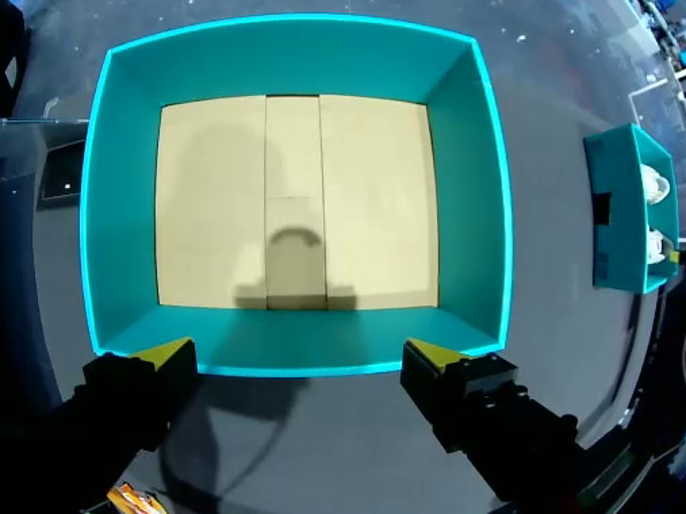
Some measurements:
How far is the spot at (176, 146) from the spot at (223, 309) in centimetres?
About 21.2 cm.
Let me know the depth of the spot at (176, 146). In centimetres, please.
About 29.4 cm.
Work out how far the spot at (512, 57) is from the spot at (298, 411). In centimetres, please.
About 67.9 cm.
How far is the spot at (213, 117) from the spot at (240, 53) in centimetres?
About 10.6 cm.
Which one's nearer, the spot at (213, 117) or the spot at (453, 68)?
The spot at (453, 68).
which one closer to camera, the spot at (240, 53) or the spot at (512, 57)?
The spot at (240, 53).
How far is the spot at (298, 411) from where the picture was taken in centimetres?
About 34.6 cm.
